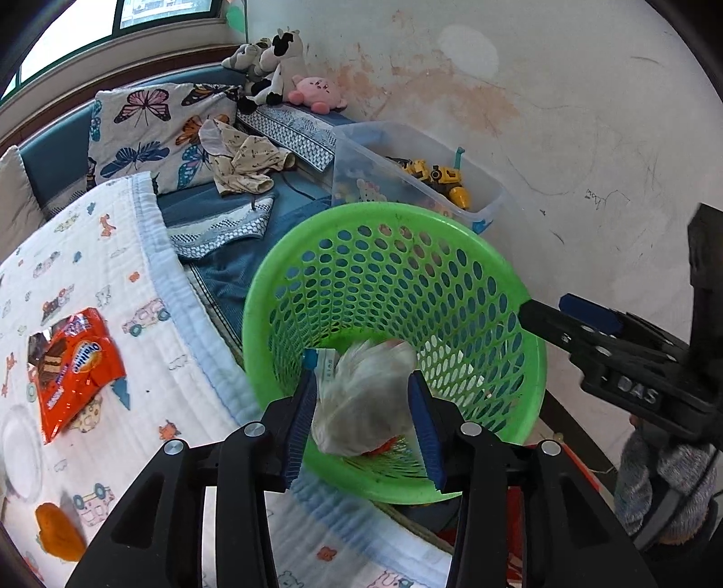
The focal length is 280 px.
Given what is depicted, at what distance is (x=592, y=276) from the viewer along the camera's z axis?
0.60m

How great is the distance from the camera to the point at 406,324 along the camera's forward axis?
0.41 meters

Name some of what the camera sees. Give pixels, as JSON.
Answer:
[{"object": "butterfly pillow", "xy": [145, 131]}, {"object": "orange wrapper", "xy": [75, 367]}, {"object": "white printed quilt", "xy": [113, 281]}]

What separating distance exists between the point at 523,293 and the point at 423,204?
384 mm

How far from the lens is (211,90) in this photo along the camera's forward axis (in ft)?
2.25

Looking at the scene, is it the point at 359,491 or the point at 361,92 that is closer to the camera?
the point at 359,491

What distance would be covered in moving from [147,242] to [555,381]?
121.3cm

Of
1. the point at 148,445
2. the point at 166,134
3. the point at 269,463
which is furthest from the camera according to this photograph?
the point at 166,134

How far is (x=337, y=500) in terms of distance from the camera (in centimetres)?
15.4

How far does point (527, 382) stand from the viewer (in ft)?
0.71

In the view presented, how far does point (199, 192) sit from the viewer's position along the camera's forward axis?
709 millimetres

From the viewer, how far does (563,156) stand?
0.50m

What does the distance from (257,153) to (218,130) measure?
0.18m

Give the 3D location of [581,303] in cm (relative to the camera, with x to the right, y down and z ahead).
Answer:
(17.4, -0.3, 16.8)

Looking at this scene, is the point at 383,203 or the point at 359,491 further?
the point at 383,203

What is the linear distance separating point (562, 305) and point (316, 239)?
22.2cm

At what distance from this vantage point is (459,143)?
0.69 meters

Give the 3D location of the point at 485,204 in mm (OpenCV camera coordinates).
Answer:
(359, -297, 704)
